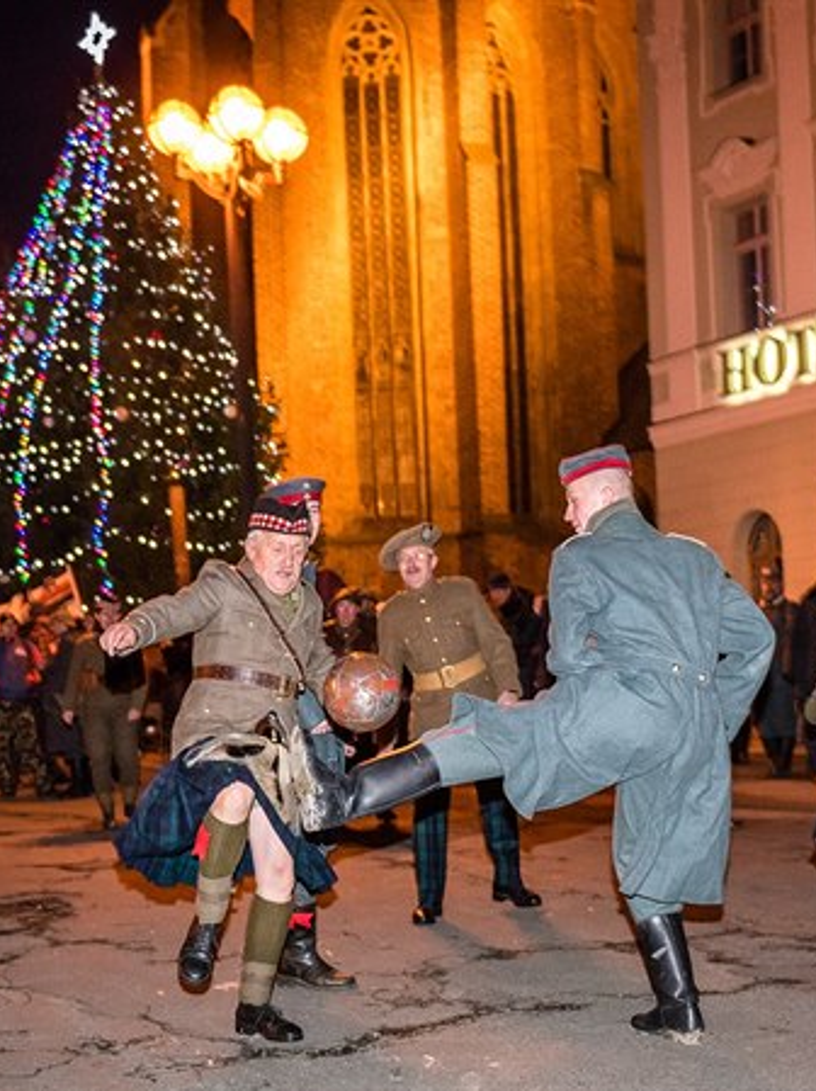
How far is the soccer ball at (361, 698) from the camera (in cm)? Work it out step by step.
Opposite edges: (361, 652), (361, 734)
Physical size ≈ 29.2 cm
Size in pixels = 734 − 652 = 82 px
Focal length ≈ 1720 px
Depth = focal length × physical size ÷ size in pixels = 1720 × 29.2 ÷ 82 = 612.5 cm
